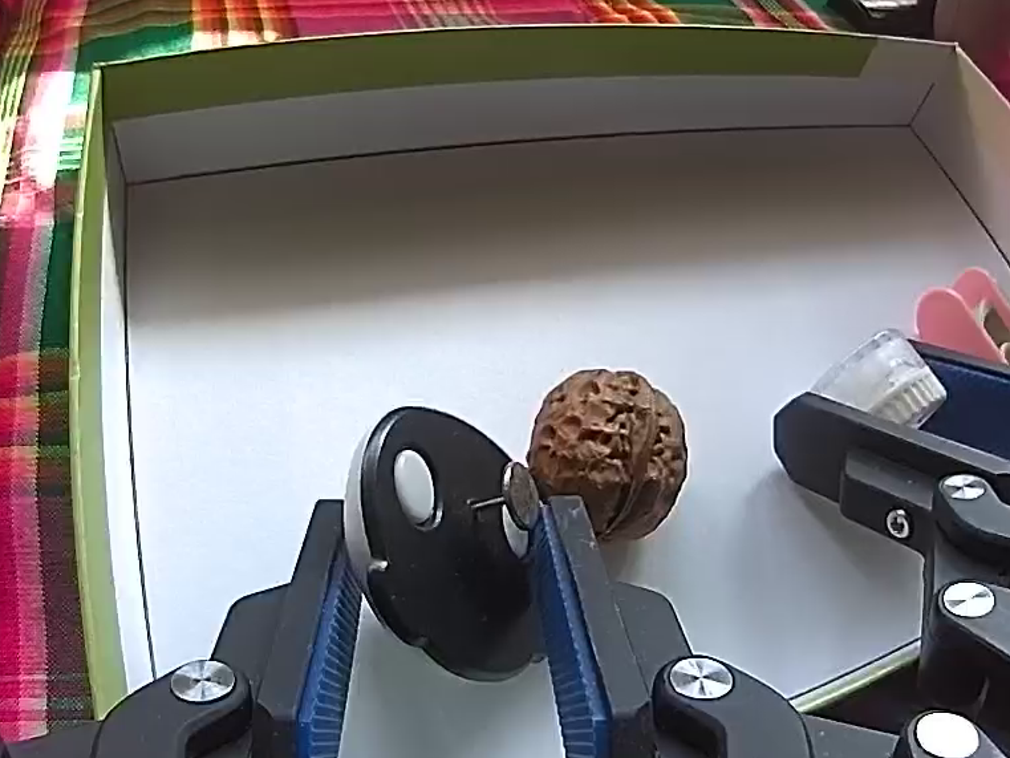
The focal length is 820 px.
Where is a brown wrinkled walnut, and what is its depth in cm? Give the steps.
Pixel: (611, 441)
Opposite edges: (546, 398), (676, 499)
Span in pixels = sqrt((676 - 546)**2 + (499 - 398)**2) = 165 px
Real span ~ 2.8 cm
Distance = focal length * real span / span in pixels = 820 * 2.8 / 165 = 13.9 cm
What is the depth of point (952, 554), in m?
0.097
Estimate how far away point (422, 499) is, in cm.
10.6
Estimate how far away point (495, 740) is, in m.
0.118
